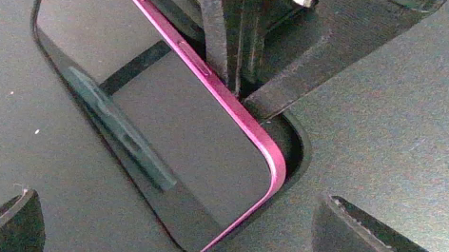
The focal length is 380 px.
In the left-right direction, the phone at x=146, y=114 is displaced from the claw by 1.3 cm left.
For the fingertips to be even with the phone at x=146, y=114, the arm must advance 6.3 cm.
